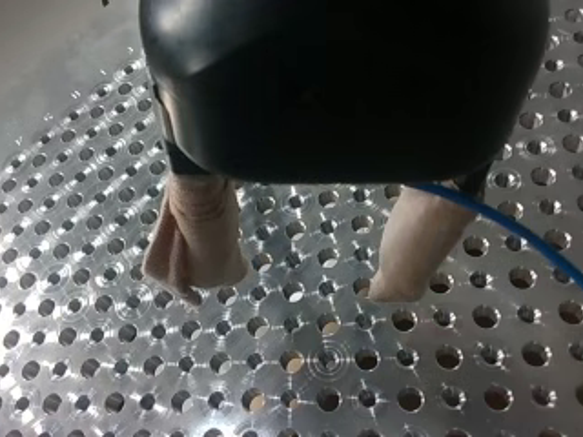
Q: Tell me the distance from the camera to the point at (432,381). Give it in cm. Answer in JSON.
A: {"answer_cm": 19.0}
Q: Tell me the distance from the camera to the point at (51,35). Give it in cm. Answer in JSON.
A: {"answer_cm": 36.6}
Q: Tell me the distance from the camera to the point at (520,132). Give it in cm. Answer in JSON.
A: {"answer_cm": 23.2}
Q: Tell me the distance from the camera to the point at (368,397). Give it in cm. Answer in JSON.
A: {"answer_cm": 19.2}
